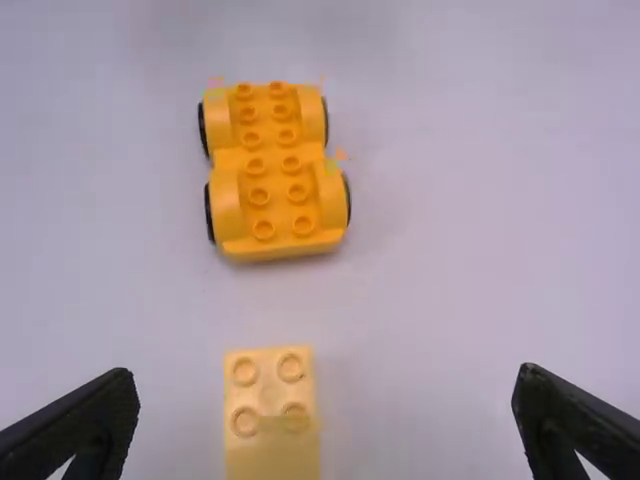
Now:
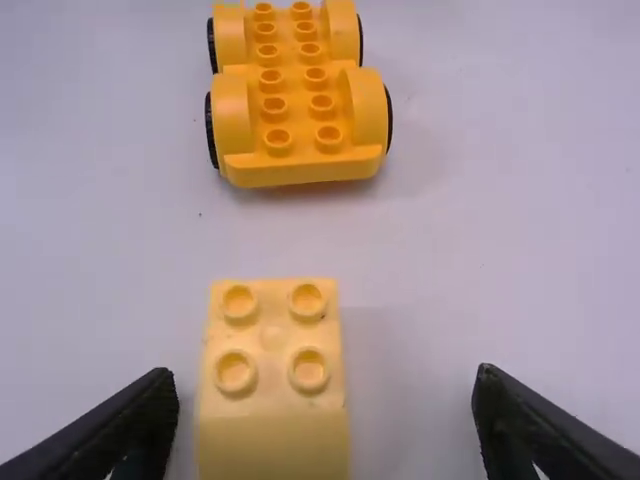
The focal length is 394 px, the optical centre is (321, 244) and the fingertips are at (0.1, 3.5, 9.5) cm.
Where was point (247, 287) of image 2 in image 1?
[249, 358]
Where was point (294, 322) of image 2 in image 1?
[282, 382]
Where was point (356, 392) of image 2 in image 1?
[330, 419]
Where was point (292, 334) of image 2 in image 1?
[281, 391]
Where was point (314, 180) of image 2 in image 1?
[292, 255]
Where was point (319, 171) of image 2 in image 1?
[296, 250]
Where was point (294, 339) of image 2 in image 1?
[283, 395]
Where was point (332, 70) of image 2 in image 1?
[304, 156]
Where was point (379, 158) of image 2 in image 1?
[342, 236]
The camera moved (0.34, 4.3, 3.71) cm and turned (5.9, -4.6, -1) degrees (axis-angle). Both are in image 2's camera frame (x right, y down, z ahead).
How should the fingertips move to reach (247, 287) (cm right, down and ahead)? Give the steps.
In image 1: (249, 358)
Lens distortion: small
Corrected for the turn = (249, 358) rotated by (-5.9, 4.6, 1) degrees = (277, 401)
Disparity in y = 401 - 287 = 114 px
Pixels from centre = 401 - 244 = 157 px
Depth = (focal length * move down - pixels from centre * move ahead) / disparity = (394 * 4.3 - 157 * 3.71) / 114 = (1694.2 - 582.47) / 114 = 1111.73 / 114 = 9.8 cm
Right of the camera = (x - centre x) * depth / focal length = (247 - 321) * 9.8 / 394 = -1.8 cm
Down from the camera = (y - centre y) * depth / focal length = (287 - 244) * 9.8 / 394 = 1.1 cm
From the fingertips = (right, down, depth) - fingertips = (-1.8, 1.1, 9.8) - (0.1, 3.5, 9.5) = (-1.9, -2.4, 0.3) cm
Between the fingers? no
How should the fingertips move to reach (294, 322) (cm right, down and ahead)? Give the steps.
In image 1: (282, 382)
Lens distortion: small
Corrected for the turn = (282, 382) rotated by (-5.9, 4.6, 1) degrees = (310, 428)
Disparity in y = 428 - 322 = 106 px
Pixels from centre = 428 - 244 = 184 px
Depth = (focal length * move down - pixels from centre * move ahead) / disparity = (394 * 4.3 - 184 * 3.71) / 106 = (1694.2 - 682.64) / 106 = 1011.56 / 106 = 9.5 cm
Right of the camera = (x - centre x) * depth / focal length = (294 - 321) * 9.5 / 394 = -0.7 cm
Down from the camera = (y - centre y) * depth / focal length = (322 - 244) * 9.5 / 394 = 1.9 cm
From the fingertips = (right, down, depth) - fingertips = (-0.7, 1.9, 9.5) - (0.1, 3.5, 9.5) = (-0.8, -1.6, 0.0) cm
Between the fingers? maybe
